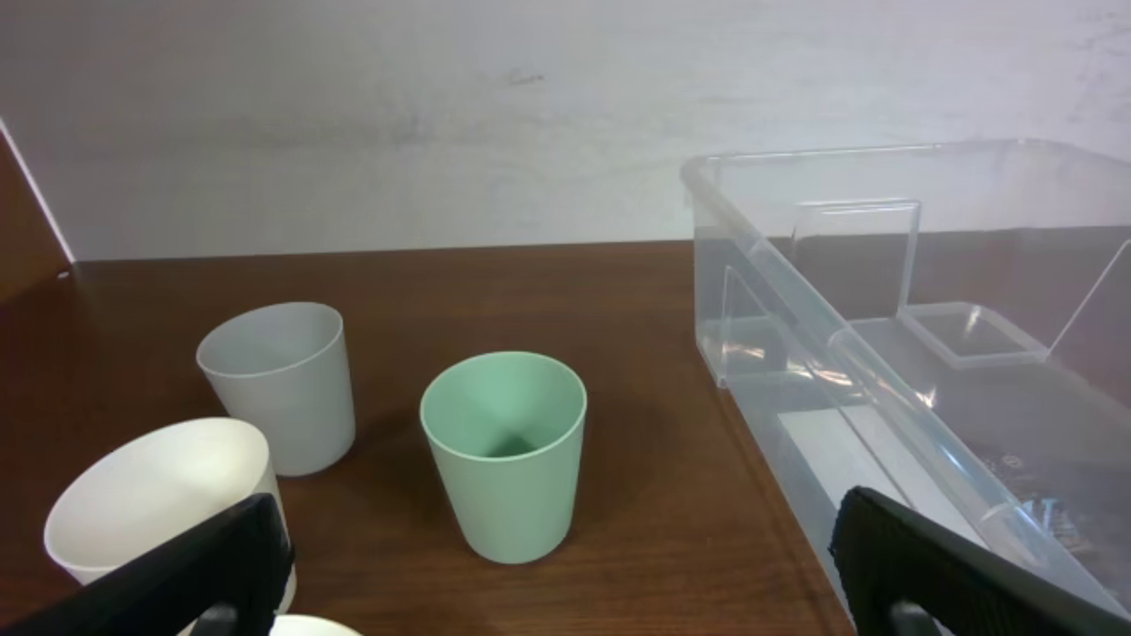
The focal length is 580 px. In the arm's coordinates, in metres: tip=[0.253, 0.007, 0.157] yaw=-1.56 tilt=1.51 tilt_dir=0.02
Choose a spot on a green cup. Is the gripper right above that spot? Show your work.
Green cup: pixel (504, 400)
Spot straight below the gripper: below the image
Gap right in the image ≈ -0.037 m
Gap up in the image ≈ 0.177 m
Image right, in the arm's axes = (cos(yaw), sin(yaw)) = (cos(-1.56), sin(-1.56)) = (0.011, -1.000)
Image up, in the arm's axes = (-sin(yaw), cos(yaw)) = (1.000, 0.011)
Move = gap right × image right + gap up × image up = -0.037 × (0.011, -1.000) + 0.177 × (1.000, 0.011) = (0.177, 0.039) m
Target = tip + move = (0.253, 0.007) + (0.177, 0.039) = (0.430, 0.046) m
Length of the move = √(0.177² + 0.039²) = 0.181 m
Lined up (within 0.02 m)? 0.181 ≥ 0.02, so no
